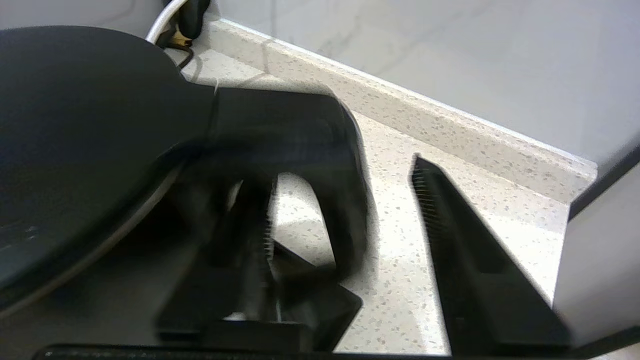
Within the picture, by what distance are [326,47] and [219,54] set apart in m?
0.16

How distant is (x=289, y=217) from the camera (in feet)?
0.96

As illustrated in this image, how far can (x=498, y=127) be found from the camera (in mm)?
328

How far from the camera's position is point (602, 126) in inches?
11.02

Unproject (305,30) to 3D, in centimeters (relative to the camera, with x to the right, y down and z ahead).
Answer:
(-1.9, -17.4, 37.0)

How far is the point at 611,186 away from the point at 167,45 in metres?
0.54

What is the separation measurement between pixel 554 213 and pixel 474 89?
0.14 metres

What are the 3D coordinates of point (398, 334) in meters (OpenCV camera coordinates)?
(0.056, 0.111, 0.229)

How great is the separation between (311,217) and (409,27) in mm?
206

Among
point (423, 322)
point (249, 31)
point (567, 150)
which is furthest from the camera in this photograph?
point (249, 31)

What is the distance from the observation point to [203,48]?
43.9 centimetres

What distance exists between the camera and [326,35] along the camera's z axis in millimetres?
361

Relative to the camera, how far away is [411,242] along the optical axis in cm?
27.4

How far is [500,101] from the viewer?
0.31 m

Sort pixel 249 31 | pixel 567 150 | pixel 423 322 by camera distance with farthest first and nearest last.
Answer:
pixel 249 31 > pixel 567 150 > pixel 423 322

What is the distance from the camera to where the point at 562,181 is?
303 millimetres

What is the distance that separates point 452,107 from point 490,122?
0.136ft

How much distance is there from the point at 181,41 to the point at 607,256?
59.1cm

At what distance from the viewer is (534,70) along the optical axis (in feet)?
0.92

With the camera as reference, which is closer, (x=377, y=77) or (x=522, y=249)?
(x=522, y=249)

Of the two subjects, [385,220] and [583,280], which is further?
[583,280]

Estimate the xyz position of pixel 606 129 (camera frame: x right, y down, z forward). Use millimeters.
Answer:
(251, -45, 279)

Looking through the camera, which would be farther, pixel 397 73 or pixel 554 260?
pixel 397 73
